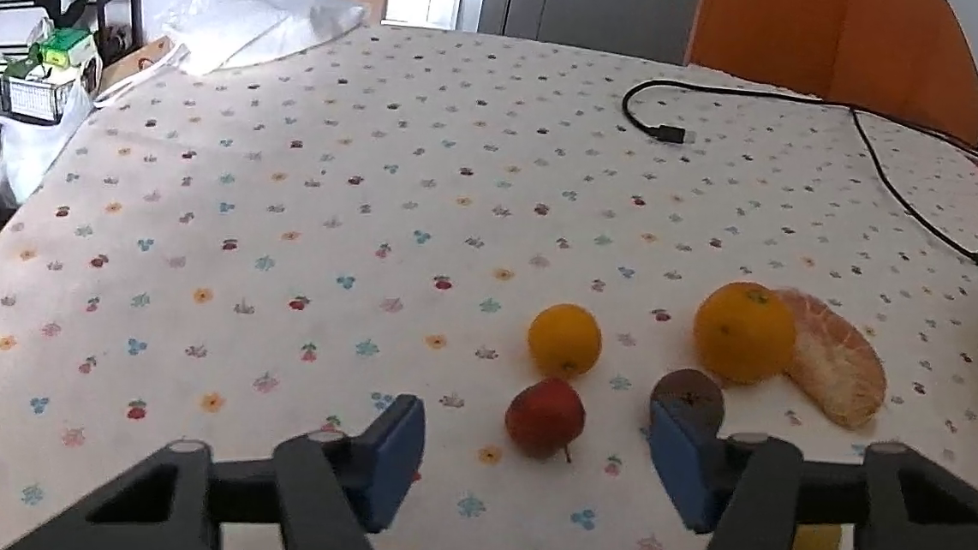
**Question:** To grasp the red fruit at (545, 417), what opening width is needed (cm)? Just the number.
**Answer:** 2

**Question:** What depth would a depth sensor at the camera report for the red fruit at (545, 417) (cm)? Just the number.
**Answer:** 18

